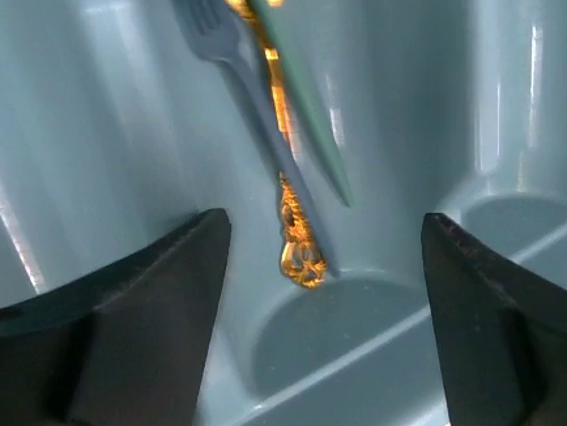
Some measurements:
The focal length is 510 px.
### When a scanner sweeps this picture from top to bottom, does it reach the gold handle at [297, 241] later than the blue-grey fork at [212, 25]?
yes

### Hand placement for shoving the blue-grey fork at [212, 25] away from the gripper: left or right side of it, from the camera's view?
right

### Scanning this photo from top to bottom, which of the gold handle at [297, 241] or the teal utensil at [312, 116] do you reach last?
the gold handle

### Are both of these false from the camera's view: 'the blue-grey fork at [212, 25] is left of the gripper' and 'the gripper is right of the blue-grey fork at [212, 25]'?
no

